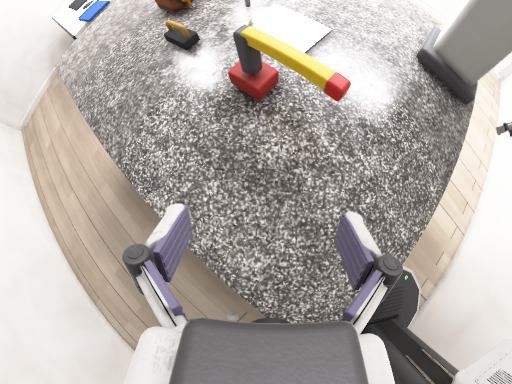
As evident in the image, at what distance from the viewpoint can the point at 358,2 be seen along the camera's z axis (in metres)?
0.508

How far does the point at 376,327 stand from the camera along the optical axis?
2.772ft

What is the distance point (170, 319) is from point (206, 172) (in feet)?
1.407

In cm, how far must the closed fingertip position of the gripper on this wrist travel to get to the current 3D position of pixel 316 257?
34.2

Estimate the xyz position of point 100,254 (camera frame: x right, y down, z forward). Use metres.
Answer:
(-1.281, 0.515, 1.390)

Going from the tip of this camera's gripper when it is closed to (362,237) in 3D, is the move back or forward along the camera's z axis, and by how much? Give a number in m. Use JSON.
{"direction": "back", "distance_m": 0.031}

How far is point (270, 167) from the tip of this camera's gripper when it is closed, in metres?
0.339

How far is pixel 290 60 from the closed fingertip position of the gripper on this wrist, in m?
0.291

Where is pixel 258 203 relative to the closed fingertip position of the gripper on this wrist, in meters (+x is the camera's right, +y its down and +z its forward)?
(0.000, 0.004, 0.323)

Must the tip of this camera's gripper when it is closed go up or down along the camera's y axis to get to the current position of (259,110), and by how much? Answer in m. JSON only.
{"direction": "up", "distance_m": 0.214}

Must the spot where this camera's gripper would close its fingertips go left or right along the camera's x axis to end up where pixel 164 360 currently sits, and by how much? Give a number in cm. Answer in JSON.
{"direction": "left", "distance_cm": 2.8}

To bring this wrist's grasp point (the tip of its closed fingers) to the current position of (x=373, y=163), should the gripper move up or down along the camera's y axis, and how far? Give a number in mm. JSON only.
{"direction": "up", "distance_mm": 86}

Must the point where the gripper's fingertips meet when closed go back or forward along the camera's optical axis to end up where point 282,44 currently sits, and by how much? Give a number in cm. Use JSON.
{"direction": "forward", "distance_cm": 16.6}

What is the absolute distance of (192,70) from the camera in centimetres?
52.1

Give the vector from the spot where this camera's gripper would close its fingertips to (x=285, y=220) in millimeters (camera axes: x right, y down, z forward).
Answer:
(57, 40, 313)

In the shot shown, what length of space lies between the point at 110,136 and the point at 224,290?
1.113 meters

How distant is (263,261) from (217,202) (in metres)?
0.163

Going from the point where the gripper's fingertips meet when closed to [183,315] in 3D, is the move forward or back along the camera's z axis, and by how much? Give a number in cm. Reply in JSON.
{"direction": "back", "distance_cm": 6.3}

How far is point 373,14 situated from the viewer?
495mm

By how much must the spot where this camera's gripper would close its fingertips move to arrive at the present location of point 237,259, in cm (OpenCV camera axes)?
(-4.6, 12.6, 31.3)
